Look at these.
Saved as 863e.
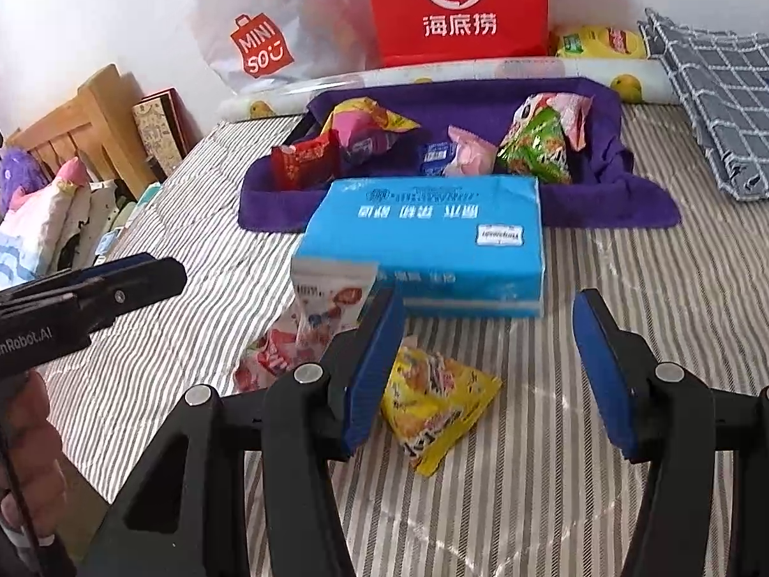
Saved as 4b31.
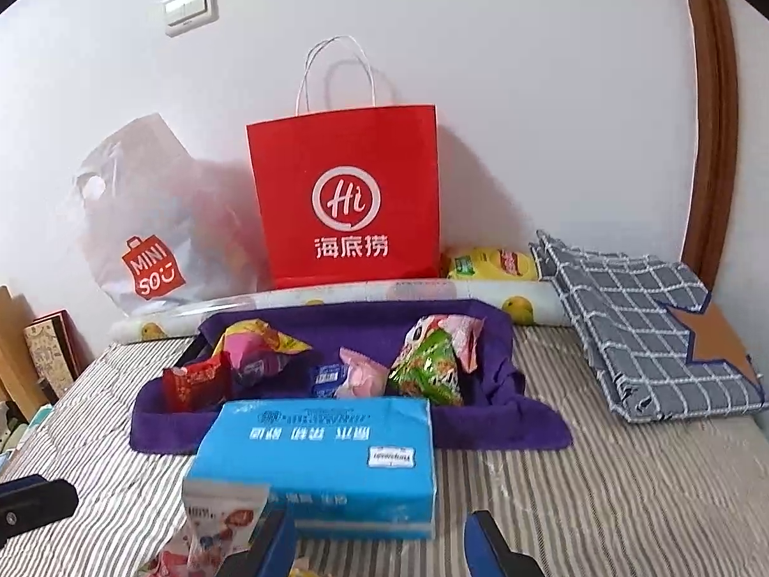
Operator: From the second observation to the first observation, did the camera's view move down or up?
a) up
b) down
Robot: b
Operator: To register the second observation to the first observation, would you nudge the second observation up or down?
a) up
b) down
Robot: a
